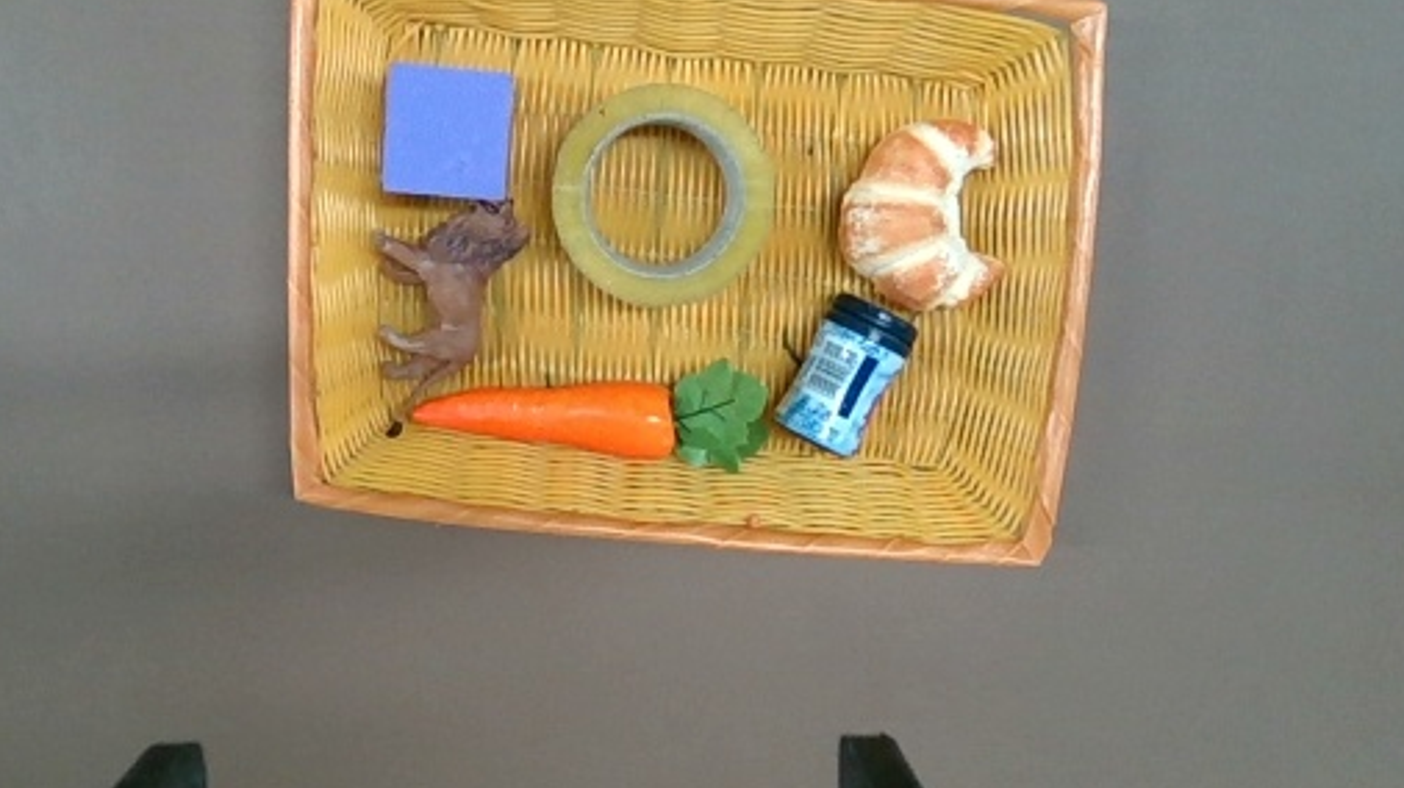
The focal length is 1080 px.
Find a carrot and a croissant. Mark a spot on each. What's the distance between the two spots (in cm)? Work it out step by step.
Carrot: at (620, 417), depth ≈ 56.9 cm
Croissant: at (903, 242), depth ≈ 54.2 cm
Gap in the image plane ≈ 16.8 cm
Depth gap = 56.9 - 54.2 = 2.7 cm
Distance = √(gap in the image plane² + depth gap²) = √(16.8² + 2.7²) = 17.0 cm
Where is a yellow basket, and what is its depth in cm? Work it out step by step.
Pixel: (828, 56)
Edges: (292, 216), (1086, 282)
Size in pixels = √((1086 - 292)² + (282 - 216)²) = 797 px
True size ≈ 39.1 cm
Distance from the camera = focal length × true size / size in pixels = 1080 × 39.1 / 797 = 53.0 cm
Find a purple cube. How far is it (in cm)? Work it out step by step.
Pixel: (445, 140)
Edges: (442, 194), (453, 67)
Size in pixels = √((453 - 442)² + (194 - 67)²) = 127 px
True size ≈ 6.0 cm
Distance from the camera = focal length × true size / size in pixels = 1080 × 6.0 / 127 = 51.0 cm
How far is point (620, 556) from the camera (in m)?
0.612
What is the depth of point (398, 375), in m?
0.579
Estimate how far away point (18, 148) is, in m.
0.575
